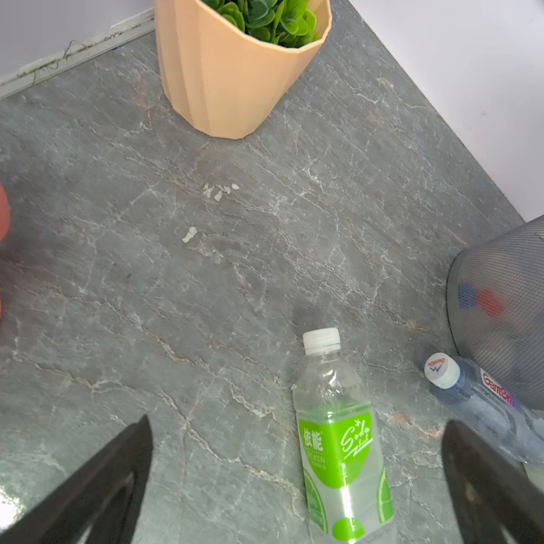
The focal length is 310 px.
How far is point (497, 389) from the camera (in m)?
0.33
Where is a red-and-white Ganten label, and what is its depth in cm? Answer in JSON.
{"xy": [496, 388], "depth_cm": 32.7}
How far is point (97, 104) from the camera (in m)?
0.27
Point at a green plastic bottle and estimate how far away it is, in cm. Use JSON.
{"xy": [351, 511], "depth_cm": 22.1}
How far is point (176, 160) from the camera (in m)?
0.29
